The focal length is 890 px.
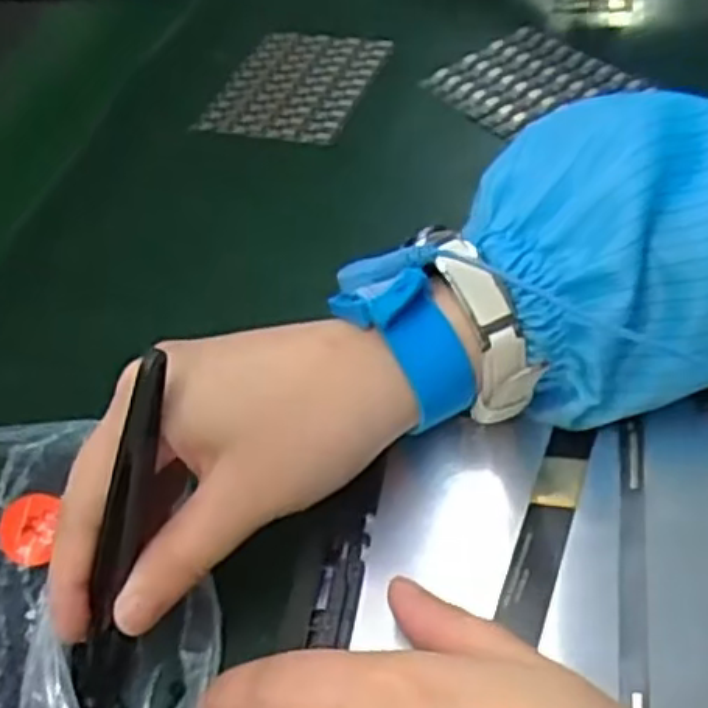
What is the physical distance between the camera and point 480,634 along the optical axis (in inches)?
8.77

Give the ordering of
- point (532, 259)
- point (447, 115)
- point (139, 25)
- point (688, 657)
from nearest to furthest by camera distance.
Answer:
point (688, 657) → point (532, 259) → point (447, 115) → point (139, 25)

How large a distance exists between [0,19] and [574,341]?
0.58 meters

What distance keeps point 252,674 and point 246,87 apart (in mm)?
342

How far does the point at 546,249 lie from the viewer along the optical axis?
0.837 ft

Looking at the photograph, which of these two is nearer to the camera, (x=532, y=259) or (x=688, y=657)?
(x=688, y=657)

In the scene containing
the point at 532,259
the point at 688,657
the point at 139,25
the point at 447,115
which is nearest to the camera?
the point at 688,657

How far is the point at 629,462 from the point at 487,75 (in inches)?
10.54

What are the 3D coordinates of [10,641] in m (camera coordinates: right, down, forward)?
(-0.105, 0.088, 0.277)

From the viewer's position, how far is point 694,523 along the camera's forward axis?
0.839 feet

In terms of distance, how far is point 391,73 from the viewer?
1.559 ft

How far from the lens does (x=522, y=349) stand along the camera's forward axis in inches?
10.09

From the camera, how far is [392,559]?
0.956 feet

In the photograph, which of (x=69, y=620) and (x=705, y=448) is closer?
(x=69, y=620)

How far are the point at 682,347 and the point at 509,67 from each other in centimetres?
25.7

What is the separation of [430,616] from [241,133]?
30.4 cm

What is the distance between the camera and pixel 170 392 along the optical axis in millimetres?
238

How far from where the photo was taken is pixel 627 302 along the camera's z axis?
243mm

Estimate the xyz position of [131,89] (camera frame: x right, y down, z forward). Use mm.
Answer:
(-131, -156, 521)

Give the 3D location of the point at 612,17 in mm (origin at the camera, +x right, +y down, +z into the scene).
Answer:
(147, -191, 493)

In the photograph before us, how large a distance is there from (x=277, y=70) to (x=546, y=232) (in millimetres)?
284

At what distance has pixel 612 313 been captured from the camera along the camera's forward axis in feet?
0.80

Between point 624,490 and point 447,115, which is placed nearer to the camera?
point 624,490
